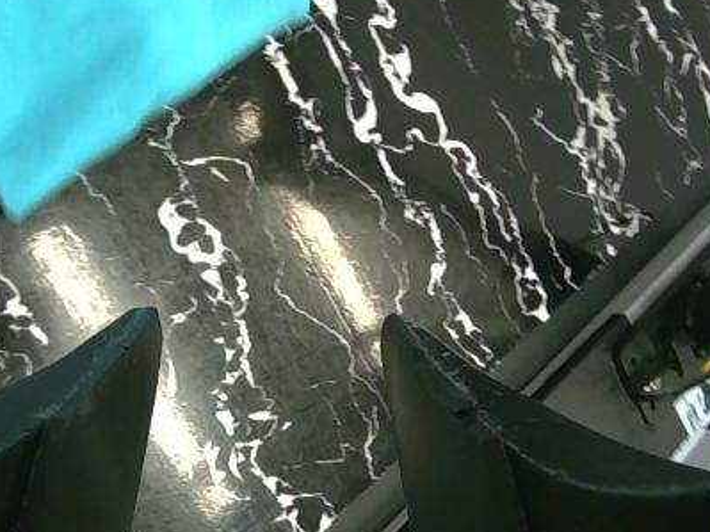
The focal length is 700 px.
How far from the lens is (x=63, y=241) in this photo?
316mm

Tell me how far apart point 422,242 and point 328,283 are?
72 millimetres

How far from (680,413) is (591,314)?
0.399 ft

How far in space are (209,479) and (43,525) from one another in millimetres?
294

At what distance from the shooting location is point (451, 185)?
44.8cm

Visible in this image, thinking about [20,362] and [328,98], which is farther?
[328,98]

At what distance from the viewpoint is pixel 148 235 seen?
339 millimetres

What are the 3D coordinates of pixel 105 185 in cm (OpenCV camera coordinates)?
(-12.2, -3.9, 32.7)

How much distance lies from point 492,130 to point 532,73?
0.06 metres

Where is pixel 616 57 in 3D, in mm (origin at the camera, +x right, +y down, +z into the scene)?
(196, -157, 539)

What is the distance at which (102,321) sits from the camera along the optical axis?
0.33 m

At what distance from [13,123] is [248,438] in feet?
0.65

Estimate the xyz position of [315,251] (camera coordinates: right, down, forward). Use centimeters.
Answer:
(-2.3, -0.8, 39.3)

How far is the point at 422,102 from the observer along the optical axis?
0.44 meters

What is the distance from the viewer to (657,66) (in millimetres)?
567

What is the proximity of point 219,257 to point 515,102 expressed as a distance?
0.24 metres

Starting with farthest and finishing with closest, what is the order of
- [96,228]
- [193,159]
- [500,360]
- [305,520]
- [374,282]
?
[500,360] > [374,282] > [305,520] > [193,159] > [96,228]

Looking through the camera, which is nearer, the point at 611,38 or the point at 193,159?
the point at 193,159

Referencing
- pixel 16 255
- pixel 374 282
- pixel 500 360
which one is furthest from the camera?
pixel 500 360

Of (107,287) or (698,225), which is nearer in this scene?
(107,287)

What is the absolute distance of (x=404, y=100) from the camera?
0.43m

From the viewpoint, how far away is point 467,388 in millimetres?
101

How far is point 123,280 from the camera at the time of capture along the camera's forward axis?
332 mm
